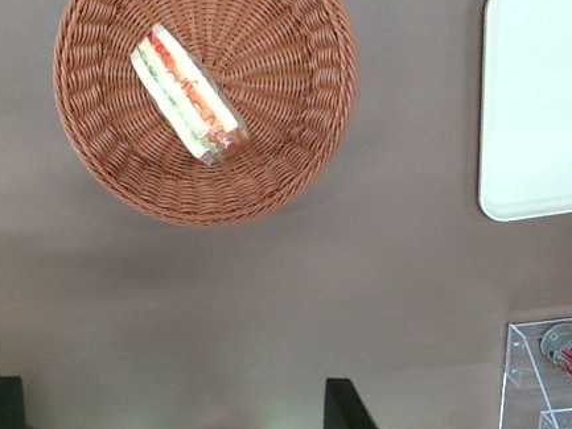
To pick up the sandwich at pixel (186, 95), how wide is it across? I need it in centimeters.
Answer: That'd be about 5 cm.
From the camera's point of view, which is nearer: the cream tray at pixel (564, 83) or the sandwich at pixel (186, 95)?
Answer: The sandwich is closer.
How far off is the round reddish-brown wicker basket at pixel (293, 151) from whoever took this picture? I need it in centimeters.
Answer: I'd say 55 cm.
